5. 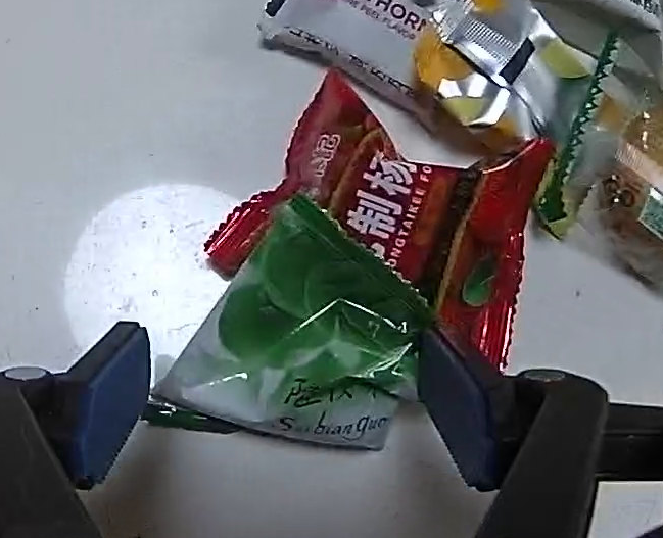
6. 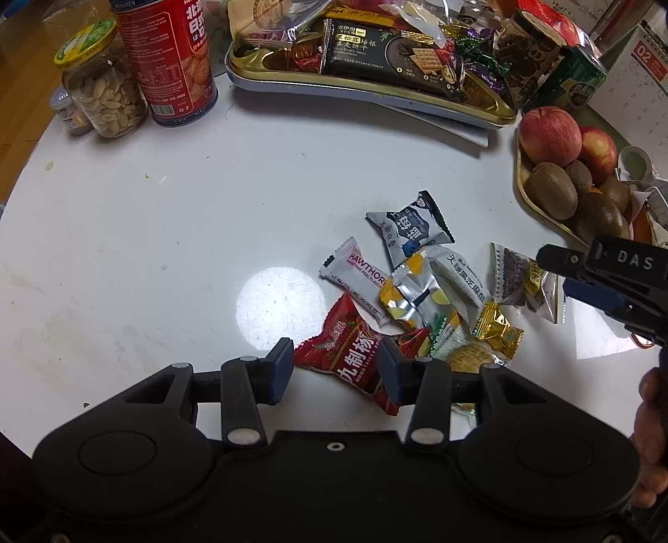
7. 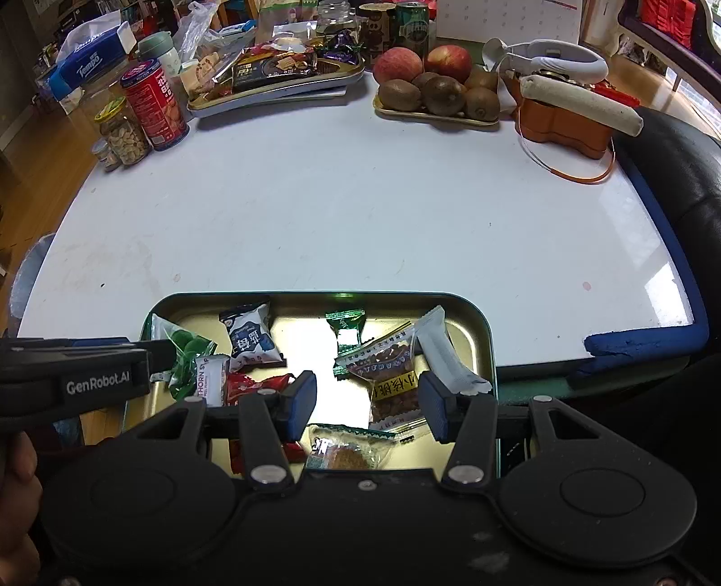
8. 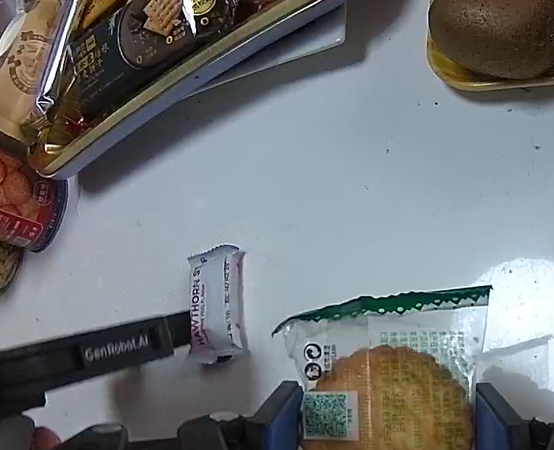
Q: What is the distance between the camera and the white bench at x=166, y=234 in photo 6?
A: 22.7 cm
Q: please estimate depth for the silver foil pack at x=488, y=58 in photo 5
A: 20.6 cm
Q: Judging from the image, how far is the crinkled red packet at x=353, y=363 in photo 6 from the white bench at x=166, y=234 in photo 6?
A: 17.8 cm
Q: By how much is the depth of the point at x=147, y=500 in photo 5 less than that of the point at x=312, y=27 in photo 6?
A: 2.9 cm
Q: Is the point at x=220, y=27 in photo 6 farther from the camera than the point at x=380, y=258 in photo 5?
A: Yes
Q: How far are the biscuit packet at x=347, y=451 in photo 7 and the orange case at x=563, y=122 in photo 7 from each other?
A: 48.4 cm
